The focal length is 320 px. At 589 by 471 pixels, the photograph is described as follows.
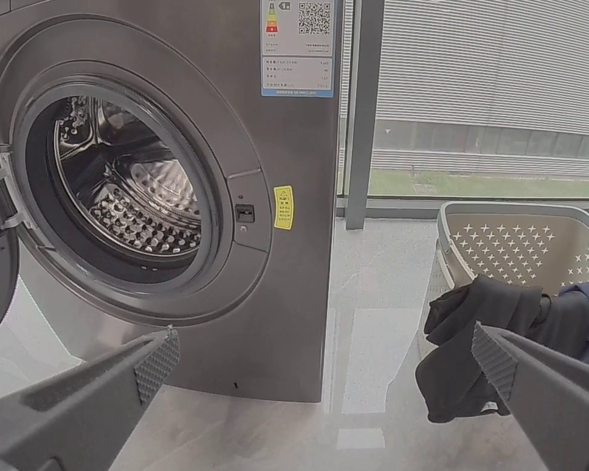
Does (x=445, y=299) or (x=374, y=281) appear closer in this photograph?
(x=445, y=299)

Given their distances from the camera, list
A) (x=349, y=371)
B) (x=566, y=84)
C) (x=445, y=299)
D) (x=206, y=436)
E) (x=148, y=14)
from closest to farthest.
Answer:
1. (x=148, y=14)
2. (x=445, y=299)
3. (x=206, y=436)
4. (x=349, y=371)
5. (x=566, y=84)

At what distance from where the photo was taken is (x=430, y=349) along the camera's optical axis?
0.63 m

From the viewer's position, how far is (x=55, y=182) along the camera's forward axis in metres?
0.45

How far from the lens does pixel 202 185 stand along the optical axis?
0.34 m

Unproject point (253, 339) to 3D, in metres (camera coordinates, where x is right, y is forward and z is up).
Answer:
(-0.065, 0.497, -0.165)

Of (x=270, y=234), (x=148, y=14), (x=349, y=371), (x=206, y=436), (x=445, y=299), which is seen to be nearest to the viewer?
(x=148, y=14)

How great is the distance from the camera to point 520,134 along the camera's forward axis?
3.334 ft

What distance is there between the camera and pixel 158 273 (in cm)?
49.6

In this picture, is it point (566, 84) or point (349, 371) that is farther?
point (566, 84)

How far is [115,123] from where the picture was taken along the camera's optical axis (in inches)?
25.03

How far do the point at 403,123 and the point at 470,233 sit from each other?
579mm

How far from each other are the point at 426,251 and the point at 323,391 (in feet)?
1.94

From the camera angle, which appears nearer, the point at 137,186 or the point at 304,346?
the point at 304,346

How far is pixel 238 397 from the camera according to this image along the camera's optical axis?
64.4 cm

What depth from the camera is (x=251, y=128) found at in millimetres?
295

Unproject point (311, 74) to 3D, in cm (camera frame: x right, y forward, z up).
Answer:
(1.4, 25.7, 14.3)

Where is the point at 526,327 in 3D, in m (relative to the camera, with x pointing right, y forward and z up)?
(0.336, 0.398, -0.151)

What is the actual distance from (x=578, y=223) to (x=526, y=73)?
0.69 m

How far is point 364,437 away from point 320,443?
84mm

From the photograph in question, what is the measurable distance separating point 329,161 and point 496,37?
1.01m

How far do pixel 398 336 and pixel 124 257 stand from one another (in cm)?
63.3

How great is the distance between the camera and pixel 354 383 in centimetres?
66.9
